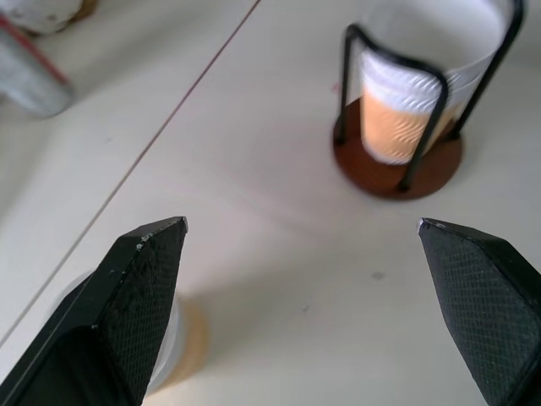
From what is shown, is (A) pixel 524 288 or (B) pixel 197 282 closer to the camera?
(A) pixel 524 288

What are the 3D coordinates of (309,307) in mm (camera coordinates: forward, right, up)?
(223, 27, -69)

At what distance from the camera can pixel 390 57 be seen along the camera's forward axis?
156 mm

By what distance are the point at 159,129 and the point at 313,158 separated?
0.472 ft

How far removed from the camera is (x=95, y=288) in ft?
0.200

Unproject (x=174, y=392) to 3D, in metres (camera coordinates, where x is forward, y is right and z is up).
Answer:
(0.211, -0.061, -0.121)

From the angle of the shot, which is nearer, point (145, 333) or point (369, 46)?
point (145, 333)

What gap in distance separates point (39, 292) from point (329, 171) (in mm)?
245

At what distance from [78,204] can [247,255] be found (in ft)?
0.516

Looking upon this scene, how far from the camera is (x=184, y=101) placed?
315mm

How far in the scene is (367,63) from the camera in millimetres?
176

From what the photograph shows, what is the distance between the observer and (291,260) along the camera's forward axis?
0.238 metres

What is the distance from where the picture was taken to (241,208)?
0.855 feet

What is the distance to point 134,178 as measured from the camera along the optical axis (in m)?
0.286

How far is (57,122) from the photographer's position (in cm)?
32.7

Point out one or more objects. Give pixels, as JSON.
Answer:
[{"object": "cup", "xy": [183, 346]}]

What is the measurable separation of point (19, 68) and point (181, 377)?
0.289 metres
